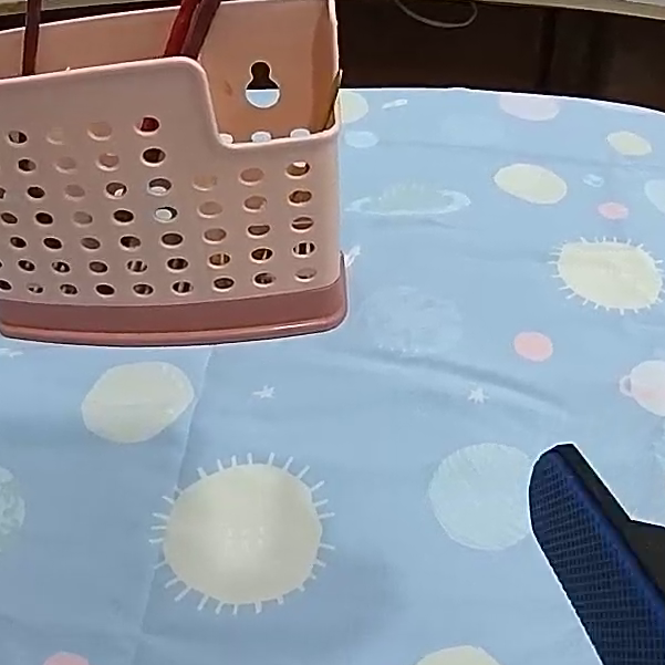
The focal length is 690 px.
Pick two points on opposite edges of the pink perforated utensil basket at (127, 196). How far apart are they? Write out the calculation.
Real span ~ 16.1 cm
Opposite edges: (115, 14), (144, 344)
Span in the image = sqrt((144 - 115)**2 + (344 - 14)**2) = 331 px
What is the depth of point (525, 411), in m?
0.283
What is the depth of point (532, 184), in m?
0.413
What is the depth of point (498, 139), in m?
0.457
